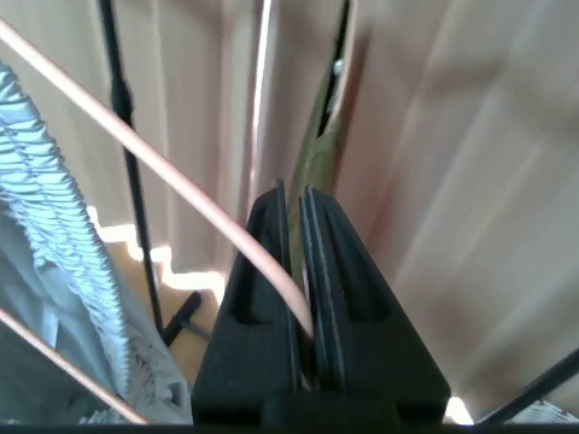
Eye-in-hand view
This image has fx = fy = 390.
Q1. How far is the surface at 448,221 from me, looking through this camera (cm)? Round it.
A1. 78 cm

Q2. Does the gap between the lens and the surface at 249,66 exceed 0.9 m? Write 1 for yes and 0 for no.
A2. 0

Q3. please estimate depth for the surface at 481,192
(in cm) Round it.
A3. 71 cm

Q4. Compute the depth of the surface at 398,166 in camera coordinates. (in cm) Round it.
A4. 73 cm

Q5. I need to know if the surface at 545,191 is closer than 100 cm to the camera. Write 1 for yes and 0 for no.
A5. 1

